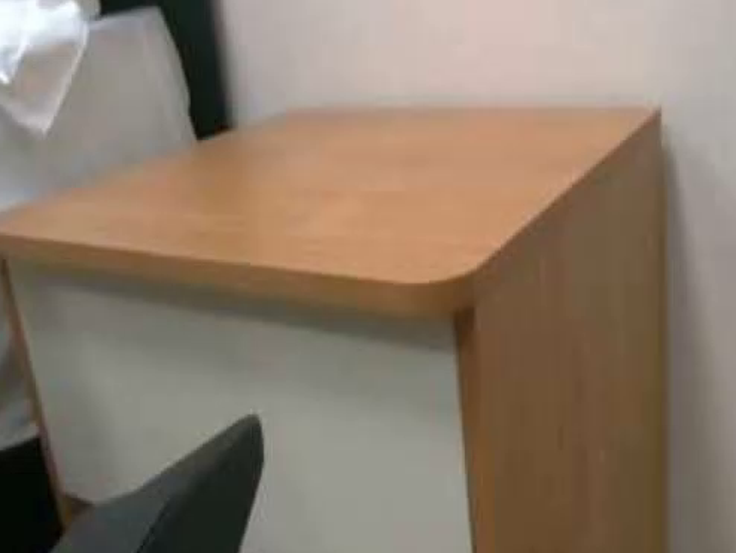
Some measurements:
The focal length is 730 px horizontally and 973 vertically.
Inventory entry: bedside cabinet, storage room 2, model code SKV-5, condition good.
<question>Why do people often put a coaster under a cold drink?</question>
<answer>A coaster keeps moisture from the glass from marking the surface below.</answer>
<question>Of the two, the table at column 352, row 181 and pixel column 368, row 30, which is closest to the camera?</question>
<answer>table at column 352, row 181</answer>
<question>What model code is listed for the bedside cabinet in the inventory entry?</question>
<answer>The listed model code is SKV-5.</answer>
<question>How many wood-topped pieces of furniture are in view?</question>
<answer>There is one wood-topped piece of furniture in view.</answer>
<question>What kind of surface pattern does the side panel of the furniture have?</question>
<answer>The side panel has a light brown wood-grain pattern.</answer>
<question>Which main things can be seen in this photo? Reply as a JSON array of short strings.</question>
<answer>["wooden cabinet with a pale front", "pale wall", "white crumpled material", "dark gripper tip"]</answer>
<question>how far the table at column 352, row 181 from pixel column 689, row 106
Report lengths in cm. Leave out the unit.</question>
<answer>28</answer>
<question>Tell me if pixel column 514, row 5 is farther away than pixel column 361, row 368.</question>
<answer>Yep.</answer>
